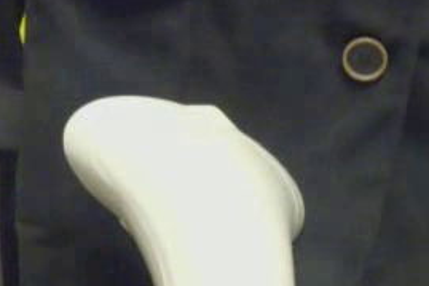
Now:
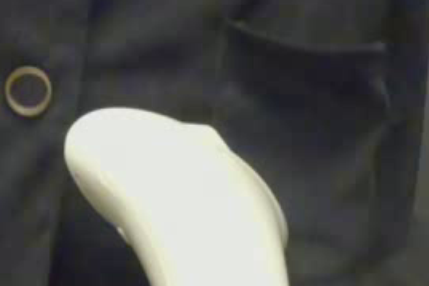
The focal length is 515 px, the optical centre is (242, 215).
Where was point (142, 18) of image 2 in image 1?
out of view
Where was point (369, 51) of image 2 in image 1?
out of view
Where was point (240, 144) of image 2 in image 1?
out of view
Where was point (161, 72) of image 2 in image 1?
out of view
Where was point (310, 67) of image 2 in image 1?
out of view
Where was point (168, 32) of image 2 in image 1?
out of view
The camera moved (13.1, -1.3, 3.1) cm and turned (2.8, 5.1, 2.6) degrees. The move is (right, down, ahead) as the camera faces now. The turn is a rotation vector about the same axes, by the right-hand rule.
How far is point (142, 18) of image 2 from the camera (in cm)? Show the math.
In image 1: out of view, so can't triangulate
Depth ≈ 21.7 cm
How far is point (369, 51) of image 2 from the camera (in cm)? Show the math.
In image 1: out of view, so can't triangulate
Depth ≈ 24.4 cm
